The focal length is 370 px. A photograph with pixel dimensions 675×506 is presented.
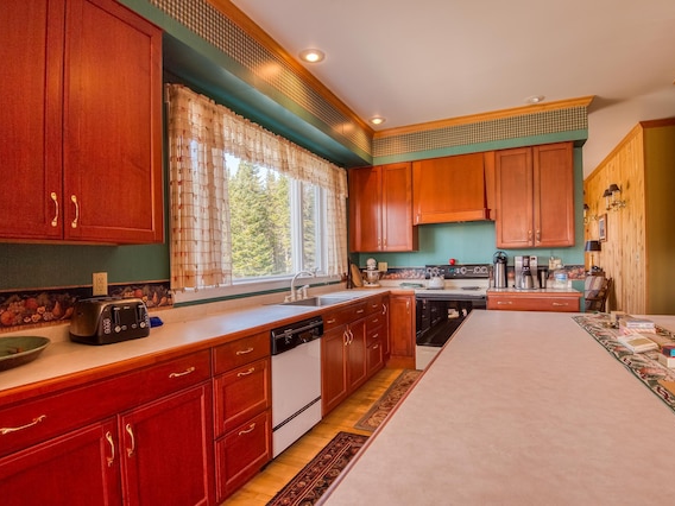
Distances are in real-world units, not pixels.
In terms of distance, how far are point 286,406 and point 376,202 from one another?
8.99 ft

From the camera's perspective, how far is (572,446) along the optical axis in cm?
66

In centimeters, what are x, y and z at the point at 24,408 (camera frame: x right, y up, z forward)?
(-89, -44, 109)

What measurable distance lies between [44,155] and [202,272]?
3.47 ft

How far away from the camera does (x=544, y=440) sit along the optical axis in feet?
2.23

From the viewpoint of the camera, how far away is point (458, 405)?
845mm

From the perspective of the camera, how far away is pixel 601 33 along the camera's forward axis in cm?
241

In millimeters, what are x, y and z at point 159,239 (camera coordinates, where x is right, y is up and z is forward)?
(-835, 65, 1785)

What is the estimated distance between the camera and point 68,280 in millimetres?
1720

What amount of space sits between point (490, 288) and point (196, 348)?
127 inches

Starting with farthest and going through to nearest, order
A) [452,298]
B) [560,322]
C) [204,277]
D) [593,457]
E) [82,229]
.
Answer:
[452,298]
[204,277]
[560,322]
[82,229]
[593,457]

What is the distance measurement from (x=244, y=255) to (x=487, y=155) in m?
2.73

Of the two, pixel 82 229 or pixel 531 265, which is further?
pixel 531 265

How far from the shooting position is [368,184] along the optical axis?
4.43 metres

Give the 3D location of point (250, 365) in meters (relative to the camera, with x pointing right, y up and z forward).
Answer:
(-0.45, -0.58, 1.93)

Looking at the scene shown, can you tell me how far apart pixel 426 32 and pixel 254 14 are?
3.56ft

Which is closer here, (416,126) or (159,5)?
(159,5)

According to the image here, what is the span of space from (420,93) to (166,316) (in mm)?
2739

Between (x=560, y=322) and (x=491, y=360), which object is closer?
(x=491, y=360)

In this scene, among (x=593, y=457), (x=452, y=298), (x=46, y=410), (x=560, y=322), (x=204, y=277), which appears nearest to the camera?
(x=593, y=457)

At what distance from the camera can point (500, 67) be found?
113 inches

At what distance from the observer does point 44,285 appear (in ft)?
5.36

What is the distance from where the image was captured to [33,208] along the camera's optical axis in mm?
1340
